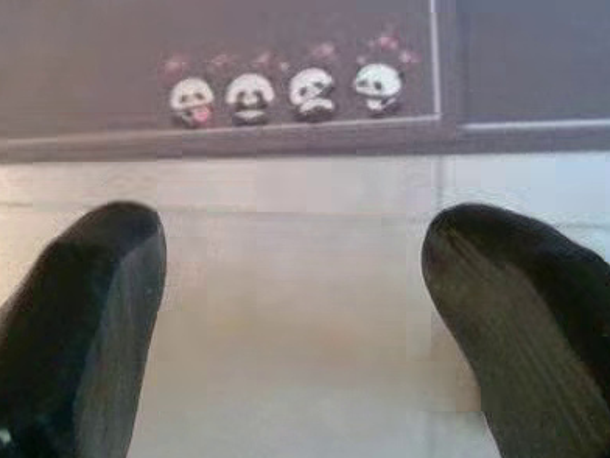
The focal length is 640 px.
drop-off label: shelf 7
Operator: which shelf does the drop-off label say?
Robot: shelf 7
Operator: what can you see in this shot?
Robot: two dark gripper fingers, a pale floor, a grey panel with cartoon stickers
Operator: What depth does the camera see pixel [520, 94] at? In centimetres, please. Round it. Digits only.
Robot: 61
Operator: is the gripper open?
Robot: yes, its two fingers are spread well apart.
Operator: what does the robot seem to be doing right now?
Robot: it's hard to tell, but the open gripper isn't holding anything and may just be moving over the floor.
Operator: Report the depth value at pixel [111, 92]. In centimetres, please. Round it. Digits only.
Robot: 65
Operator: Tell me how far into the scene the pale tiled floor near [288, 436] sits, measured from the camera. In centimetres, please. Round it. Digits only.
Robot: 67
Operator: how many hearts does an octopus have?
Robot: an octopus has three hearts.
